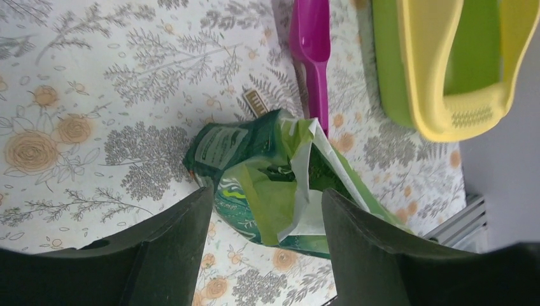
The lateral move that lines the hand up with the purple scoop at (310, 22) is 5.4 cm right.
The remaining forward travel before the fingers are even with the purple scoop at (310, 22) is 28.8 cm.
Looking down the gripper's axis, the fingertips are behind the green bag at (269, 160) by 3.7 cm.
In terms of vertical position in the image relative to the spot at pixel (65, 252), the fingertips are further up.
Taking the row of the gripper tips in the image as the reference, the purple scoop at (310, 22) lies above it.
